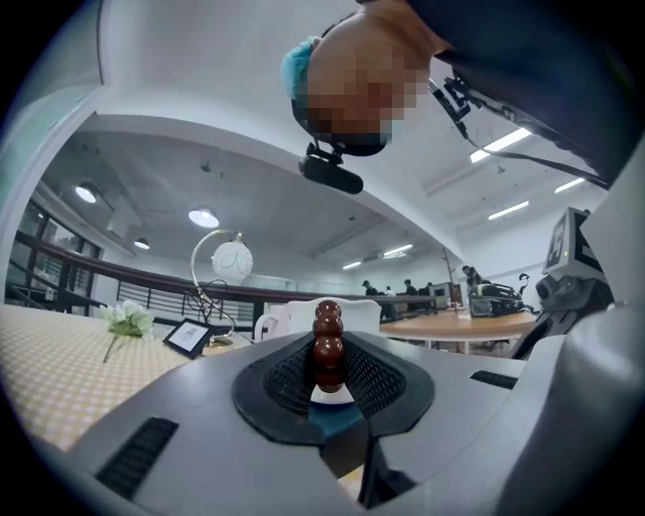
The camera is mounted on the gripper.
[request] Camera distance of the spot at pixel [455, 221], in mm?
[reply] around 4332 millimetres
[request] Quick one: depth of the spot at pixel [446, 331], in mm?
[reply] around 650 millimetres
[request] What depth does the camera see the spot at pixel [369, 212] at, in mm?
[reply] around 3652 millimetres
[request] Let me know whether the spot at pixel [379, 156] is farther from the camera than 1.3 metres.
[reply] yep
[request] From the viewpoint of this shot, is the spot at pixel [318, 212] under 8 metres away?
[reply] yep
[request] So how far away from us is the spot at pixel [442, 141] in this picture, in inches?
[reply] around 84.1 inches
